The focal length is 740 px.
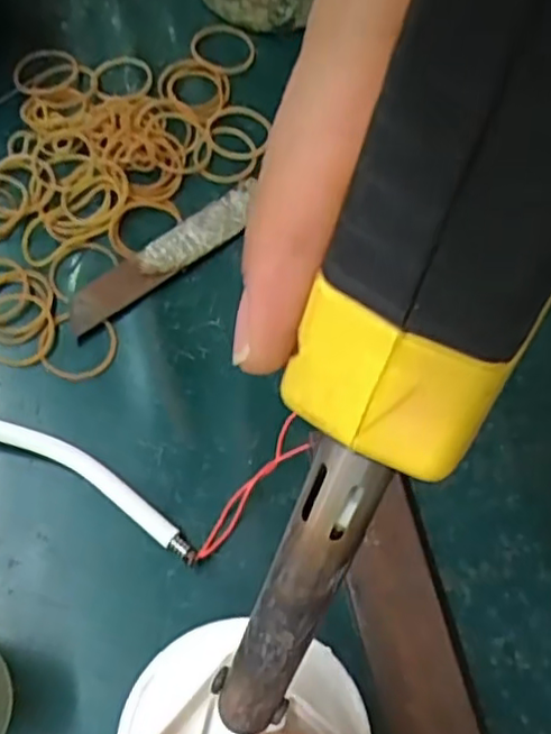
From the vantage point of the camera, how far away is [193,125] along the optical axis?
0.36m

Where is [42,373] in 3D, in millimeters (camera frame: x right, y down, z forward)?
(-94, 3, 305)

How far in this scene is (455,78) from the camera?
0.08 meters

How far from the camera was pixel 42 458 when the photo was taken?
28.1 centimetres

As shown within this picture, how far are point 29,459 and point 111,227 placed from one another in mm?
109

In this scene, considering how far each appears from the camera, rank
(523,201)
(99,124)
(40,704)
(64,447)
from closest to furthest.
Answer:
(523,201)
(40,704)
(64,447)
(99,124)

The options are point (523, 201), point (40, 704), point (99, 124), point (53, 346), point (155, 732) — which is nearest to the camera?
point (523, 201)

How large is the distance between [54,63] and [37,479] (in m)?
0.21

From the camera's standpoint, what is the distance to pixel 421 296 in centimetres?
8.6

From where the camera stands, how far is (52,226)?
1.098 feet

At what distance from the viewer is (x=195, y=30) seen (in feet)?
1.29

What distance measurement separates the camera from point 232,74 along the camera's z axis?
1.232ft

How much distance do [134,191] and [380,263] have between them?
0.901 feet

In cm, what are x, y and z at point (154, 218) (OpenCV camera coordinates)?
(-5.3, -6.5, 33.8)

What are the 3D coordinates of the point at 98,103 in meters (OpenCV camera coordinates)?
(-0.082, -0.121, 0.361)

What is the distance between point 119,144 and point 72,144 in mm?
21

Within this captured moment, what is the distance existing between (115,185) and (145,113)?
0.04m

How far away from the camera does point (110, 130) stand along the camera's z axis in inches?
13.72

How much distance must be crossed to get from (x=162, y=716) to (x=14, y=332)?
0.599ft

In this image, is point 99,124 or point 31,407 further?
point 99,124

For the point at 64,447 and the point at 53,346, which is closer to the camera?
the point at 64,447

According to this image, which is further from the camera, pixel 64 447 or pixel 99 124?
pixel 99 124

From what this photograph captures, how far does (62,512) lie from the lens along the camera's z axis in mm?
276
